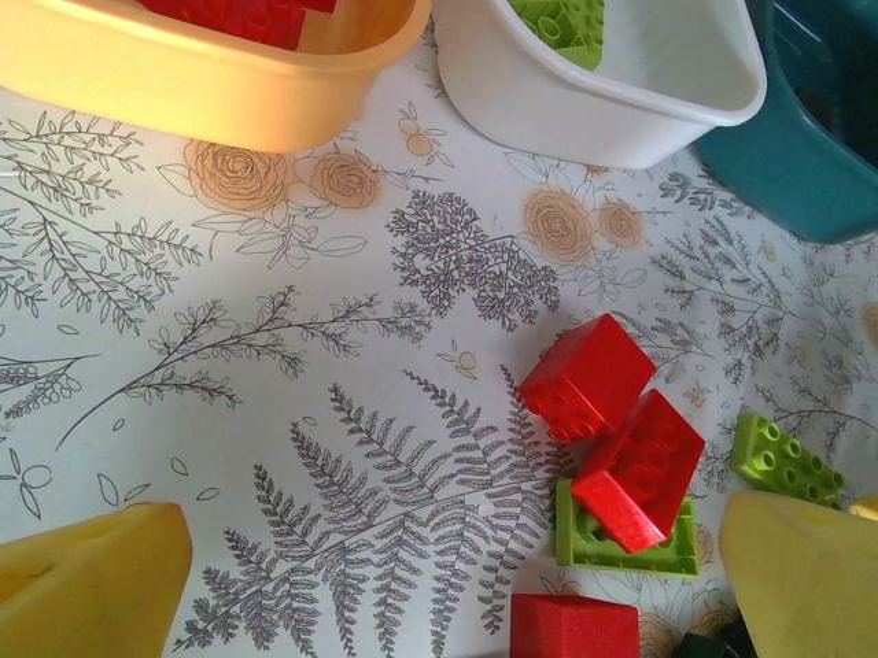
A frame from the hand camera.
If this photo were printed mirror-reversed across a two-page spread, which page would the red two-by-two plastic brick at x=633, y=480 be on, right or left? left
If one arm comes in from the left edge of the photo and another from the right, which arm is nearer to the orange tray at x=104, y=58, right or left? left
